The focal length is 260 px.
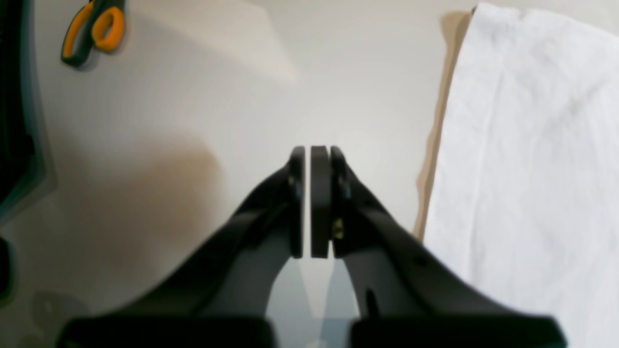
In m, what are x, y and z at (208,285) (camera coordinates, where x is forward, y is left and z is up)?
(0.056, 0.023, -0.023)

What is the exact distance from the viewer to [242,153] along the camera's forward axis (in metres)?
0.227

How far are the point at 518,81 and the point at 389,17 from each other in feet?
0.372

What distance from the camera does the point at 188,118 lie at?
24.9 centimetres

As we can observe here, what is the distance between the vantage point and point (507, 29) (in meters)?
0.195

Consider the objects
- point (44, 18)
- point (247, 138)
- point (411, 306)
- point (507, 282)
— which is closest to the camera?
point (411, 306)

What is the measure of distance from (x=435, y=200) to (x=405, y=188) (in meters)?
0.021

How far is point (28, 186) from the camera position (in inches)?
10.85

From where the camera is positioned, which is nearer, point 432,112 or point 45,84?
point 432,112

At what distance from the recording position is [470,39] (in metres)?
0.201

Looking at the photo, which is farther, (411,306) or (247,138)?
(247,138)

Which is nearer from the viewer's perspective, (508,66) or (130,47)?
(508,66)

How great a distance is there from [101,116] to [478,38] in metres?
0.360

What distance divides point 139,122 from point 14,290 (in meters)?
0.207

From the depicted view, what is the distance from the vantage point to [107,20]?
0.291 metres

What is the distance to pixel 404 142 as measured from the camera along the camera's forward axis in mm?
197

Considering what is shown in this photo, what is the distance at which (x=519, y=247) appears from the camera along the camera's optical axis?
0.163 meters

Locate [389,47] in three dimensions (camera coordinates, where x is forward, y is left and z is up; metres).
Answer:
(0.218, -0.062, 0.108)

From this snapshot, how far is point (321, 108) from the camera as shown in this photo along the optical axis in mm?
220

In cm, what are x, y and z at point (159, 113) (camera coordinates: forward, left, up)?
(25.8, 15.3, 6.2)

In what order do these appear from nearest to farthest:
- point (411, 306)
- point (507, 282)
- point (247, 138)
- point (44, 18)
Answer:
point (411, 306), point (507, 282), point (247, 138), point (44, 18)

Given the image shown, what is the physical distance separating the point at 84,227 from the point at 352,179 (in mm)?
282

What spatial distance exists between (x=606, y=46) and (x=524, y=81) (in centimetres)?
5.6
